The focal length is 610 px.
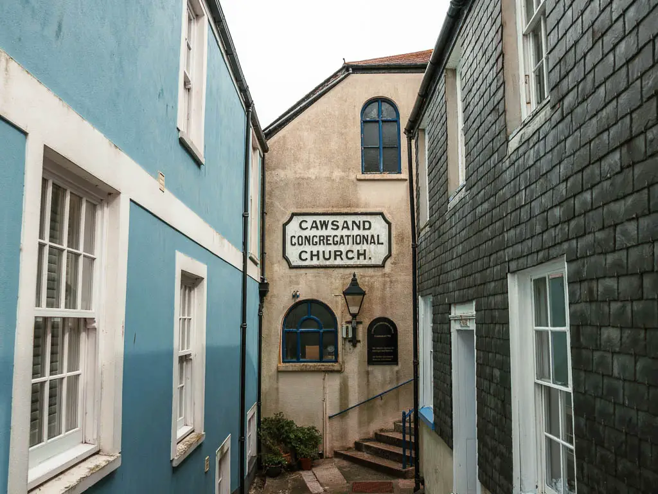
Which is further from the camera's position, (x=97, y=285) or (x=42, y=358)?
(x=97, y=285)

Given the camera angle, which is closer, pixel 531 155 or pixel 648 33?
pixel 648 33

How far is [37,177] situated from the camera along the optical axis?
3.01m

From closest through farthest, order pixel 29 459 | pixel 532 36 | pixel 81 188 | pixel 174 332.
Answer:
pixel 29 459 → pixel 81 188 → pixel 532 36 → pixel 174 332

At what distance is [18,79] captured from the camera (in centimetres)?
287

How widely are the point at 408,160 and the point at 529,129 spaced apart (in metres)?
7.94

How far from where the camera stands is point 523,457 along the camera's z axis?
4.66 meters

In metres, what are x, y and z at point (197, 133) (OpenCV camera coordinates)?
(-1.47, -1.27, 6.86)

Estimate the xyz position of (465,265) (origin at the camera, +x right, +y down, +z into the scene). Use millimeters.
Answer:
(1451, 201, 6535)

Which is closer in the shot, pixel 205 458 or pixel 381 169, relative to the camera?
pixel 205 458

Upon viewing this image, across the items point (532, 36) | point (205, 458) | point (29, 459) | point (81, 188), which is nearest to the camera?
point (29, 459)

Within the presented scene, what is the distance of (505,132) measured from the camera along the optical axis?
498 centimetres

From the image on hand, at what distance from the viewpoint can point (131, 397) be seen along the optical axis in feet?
14.9

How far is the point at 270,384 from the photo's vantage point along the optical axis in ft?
42.3

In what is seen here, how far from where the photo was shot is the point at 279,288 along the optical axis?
43.2 feet

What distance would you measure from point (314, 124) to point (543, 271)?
9.83 metres

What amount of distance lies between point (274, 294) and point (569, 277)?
9872 mm

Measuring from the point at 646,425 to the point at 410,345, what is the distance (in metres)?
10.3

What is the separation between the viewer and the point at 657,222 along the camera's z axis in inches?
106

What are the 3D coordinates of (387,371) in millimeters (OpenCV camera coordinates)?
(1224, 2616, 12938)

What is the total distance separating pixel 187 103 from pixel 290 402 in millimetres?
7843

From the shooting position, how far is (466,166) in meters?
6.42

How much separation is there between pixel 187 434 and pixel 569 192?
4.78 meters
